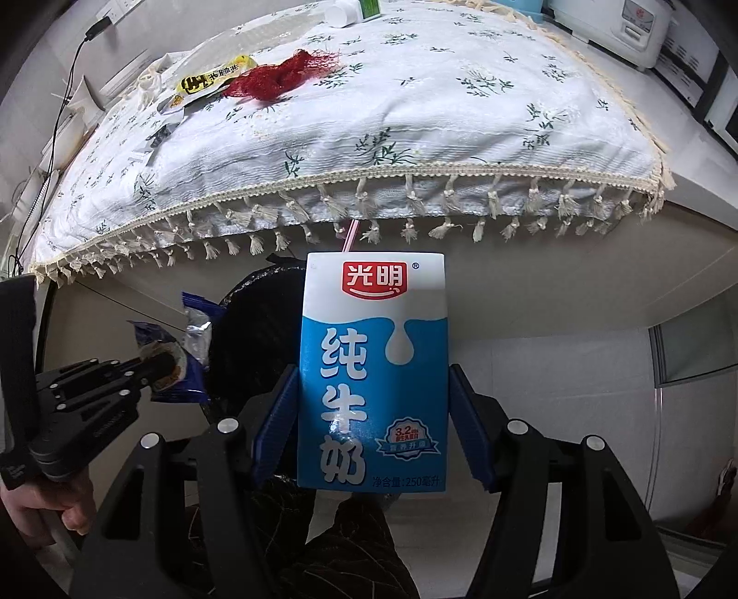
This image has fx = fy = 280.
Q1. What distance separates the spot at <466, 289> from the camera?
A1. 45.2 cm

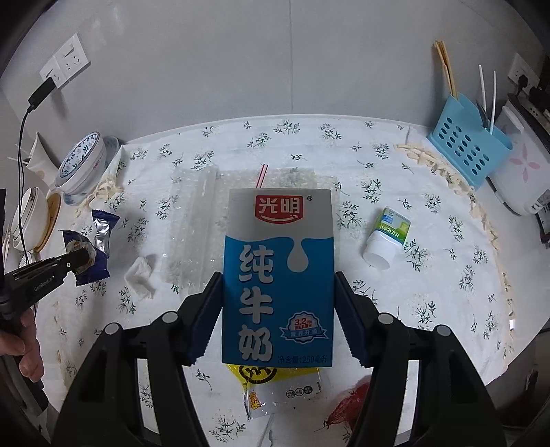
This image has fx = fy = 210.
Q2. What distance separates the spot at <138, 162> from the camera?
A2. 35.6 cm

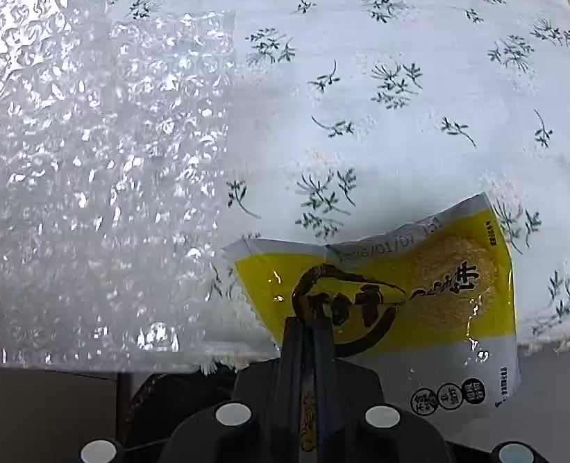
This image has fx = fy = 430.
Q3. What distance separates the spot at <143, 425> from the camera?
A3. 42.5 cm

